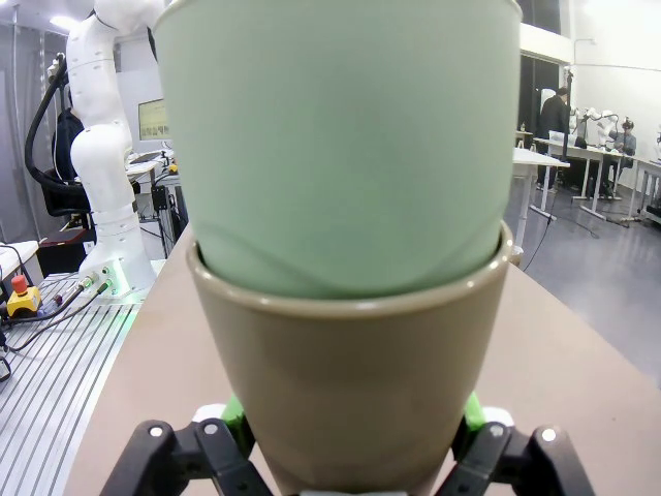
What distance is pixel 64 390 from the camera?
19.63 inches

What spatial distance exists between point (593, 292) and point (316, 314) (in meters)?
2.826

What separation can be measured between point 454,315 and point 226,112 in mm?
54

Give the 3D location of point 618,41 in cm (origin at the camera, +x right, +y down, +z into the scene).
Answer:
(393.4, -297.9, 332.3)

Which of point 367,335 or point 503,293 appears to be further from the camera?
point 503,293

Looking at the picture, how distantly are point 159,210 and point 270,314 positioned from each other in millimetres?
2507

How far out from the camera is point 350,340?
64 millimetres

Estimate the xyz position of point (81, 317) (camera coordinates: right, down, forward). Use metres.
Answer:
(-0.571, 0.134, 0.707)

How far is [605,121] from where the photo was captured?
3.797 metres

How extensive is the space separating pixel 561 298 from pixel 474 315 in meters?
2.578

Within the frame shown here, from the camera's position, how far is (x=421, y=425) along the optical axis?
8.1 cm

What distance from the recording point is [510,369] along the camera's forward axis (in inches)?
13.99

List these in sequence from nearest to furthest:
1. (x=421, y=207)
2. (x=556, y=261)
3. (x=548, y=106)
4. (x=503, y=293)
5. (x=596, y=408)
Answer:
(x=421, y=207), (x=596, y=408), (x=503, y=293), (x=556, y=261), (x=548, y=106)

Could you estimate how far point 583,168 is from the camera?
4228 millimetres

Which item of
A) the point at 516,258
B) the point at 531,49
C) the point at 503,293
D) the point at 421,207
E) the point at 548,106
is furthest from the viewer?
the point at 531,49

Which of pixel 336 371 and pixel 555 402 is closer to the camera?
pixel 336 371

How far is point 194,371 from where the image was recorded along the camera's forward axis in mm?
371

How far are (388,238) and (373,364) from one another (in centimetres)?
2.4

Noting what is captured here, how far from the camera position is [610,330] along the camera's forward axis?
1769 millimetres

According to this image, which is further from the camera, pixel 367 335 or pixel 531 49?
pixel 531 49

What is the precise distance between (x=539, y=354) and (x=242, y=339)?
0.407 metres

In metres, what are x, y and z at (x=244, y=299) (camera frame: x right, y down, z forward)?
(-0.016, 0.007, 0.066)

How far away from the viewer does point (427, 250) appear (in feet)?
0.208
